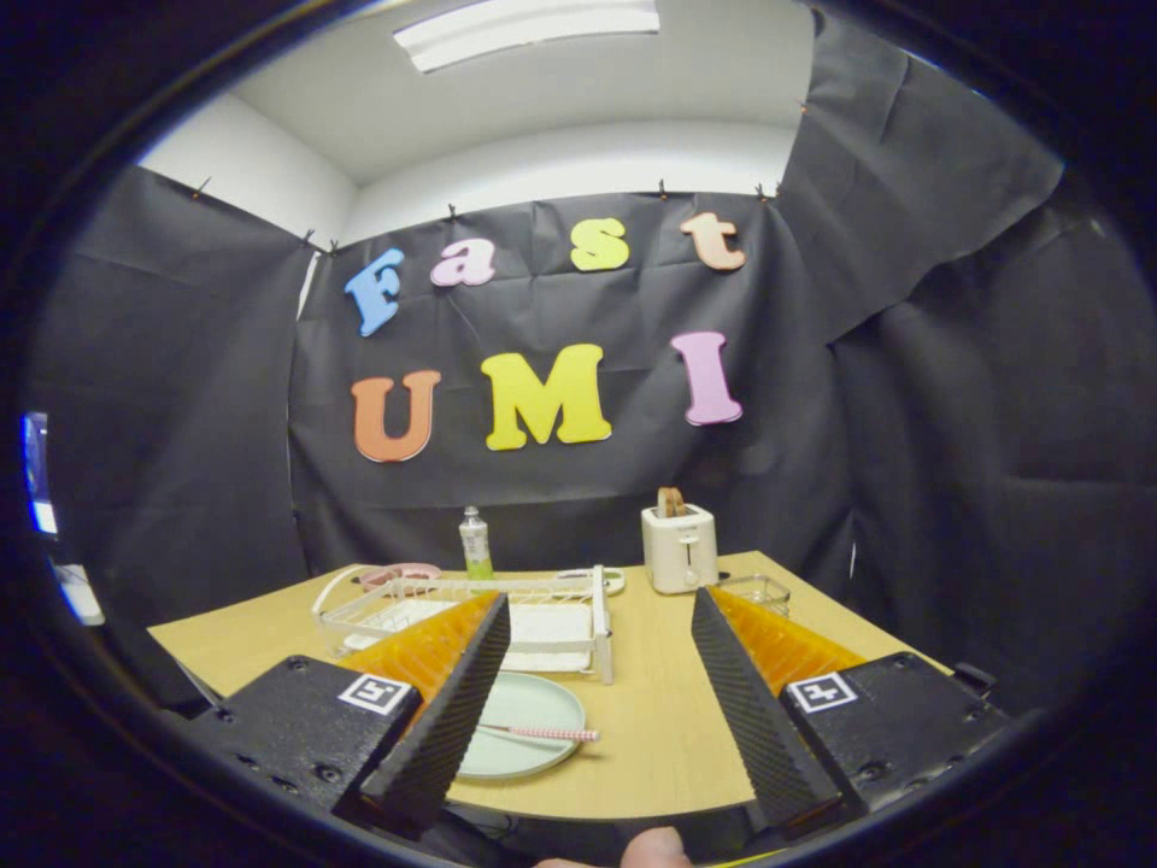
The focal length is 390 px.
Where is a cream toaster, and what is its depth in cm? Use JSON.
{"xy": [679, 547], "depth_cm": 67.4}
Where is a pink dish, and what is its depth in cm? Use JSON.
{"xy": [406, 570], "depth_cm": 82.3}
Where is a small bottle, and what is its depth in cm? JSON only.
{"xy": [476, 544], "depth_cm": 75.0}
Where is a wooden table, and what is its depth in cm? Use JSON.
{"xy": [655, 710], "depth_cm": 28.6}
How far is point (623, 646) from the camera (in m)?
0.455
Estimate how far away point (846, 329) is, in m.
0.906
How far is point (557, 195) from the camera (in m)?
1.155
